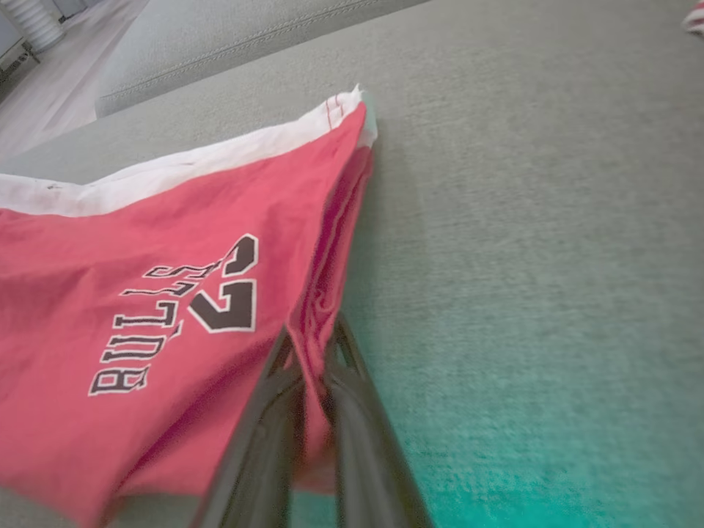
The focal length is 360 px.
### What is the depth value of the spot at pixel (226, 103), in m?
0.239 metres

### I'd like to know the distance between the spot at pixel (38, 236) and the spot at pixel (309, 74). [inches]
6.9 inches

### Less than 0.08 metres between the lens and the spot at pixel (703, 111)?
No

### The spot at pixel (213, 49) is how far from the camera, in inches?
17.7 inches

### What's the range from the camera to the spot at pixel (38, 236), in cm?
15.3 centimetres

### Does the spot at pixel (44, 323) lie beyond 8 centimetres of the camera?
Yes

